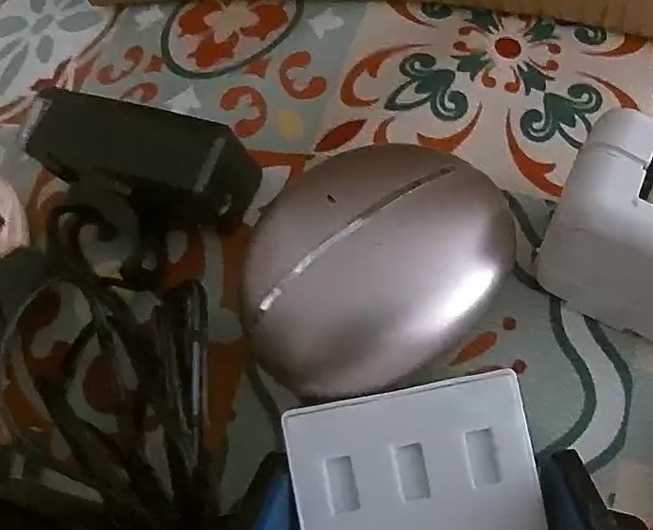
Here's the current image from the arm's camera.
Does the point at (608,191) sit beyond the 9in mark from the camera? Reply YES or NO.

NO

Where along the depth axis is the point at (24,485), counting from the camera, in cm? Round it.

The point at (24,485) sits about 12cm away.

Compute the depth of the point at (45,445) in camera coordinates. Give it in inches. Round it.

6in or so.

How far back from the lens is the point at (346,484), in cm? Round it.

Maybe 11cm.

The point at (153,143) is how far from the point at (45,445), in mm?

Approximately 85mm.

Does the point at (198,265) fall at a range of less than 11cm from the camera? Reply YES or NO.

NO

